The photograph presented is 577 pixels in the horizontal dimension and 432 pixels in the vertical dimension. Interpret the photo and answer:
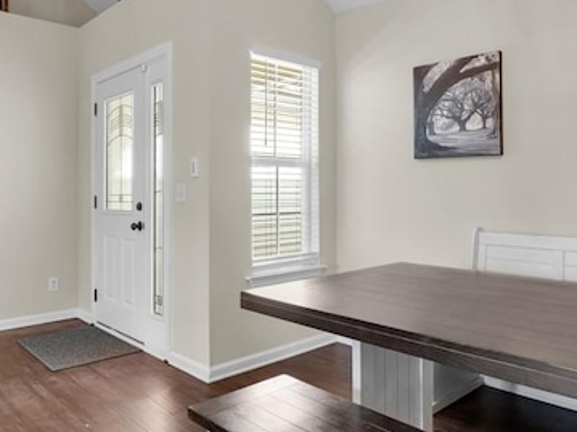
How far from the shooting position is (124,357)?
376 centimetres

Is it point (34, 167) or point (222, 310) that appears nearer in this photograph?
point (222, 310)

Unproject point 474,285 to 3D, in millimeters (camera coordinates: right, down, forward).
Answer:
(782, 289, 2052)

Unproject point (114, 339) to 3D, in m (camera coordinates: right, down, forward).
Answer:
(-1.34, 0.97, 4.18)

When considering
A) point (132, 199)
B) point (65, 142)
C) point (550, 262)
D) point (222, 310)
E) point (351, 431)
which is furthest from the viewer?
point (65, 142)

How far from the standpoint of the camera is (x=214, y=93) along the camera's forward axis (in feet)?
10.5

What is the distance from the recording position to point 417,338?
1.40 meters

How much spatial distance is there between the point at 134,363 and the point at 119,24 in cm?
259

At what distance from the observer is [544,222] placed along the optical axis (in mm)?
2778

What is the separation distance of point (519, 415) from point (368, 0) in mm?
2915

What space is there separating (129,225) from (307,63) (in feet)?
6.10

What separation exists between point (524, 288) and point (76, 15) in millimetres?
5083

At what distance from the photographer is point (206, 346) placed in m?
3.25

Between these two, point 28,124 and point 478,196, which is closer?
point 478,196

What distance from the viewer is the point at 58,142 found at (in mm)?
4847

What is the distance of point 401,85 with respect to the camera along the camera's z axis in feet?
11.5

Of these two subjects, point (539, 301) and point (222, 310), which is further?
point (222, 310)

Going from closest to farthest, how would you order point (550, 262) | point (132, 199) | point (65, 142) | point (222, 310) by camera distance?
point (550, 262)
point (222, 310)
point (132, 199)
point (65, 142)

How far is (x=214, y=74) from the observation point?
10.5 feet

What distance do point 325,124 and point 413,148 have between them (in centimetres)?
80

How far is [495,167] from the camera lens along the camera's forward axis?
9.80ft

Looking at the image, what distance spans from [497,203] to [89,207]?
138 inches

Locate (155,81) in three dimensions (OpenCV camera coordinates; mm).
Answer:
(-938, -968, 3741)
